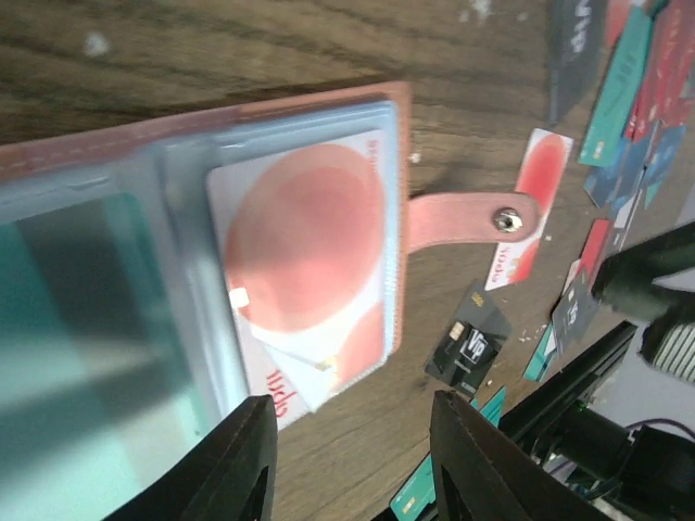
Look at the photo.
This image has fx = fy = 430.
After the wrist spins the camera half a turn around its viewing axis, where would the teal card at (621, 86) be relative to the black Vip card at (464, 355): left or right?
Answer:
left
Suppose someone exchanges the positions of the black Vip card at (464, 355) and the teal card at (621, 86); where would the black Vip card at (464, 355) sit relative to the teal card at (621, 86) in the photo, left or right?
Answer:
right
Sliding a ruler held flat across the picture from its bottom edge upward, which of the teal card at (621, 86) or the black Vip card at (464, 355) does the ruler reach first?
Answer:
the black Vip card
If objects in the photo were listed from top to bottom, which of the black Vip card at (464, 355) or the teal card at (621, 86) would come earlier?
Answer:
the teal card
